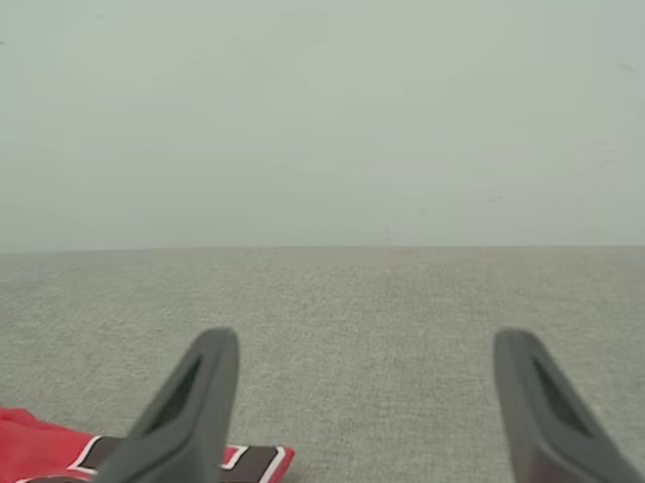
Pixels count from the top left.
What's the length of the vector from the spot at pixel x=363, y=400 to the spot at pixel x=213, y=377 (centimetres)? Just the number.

21.7

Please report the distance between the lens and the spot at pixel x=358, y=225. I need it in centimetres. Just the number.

66.7

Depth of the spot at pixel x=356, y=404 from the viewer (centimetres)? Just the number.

29.8

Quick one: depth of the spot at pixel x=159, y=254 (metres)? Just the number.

0.523

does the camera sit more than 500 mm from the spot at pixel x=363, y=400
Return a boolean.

false

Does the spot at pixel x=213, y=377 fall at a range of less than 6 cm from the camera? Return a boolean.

false

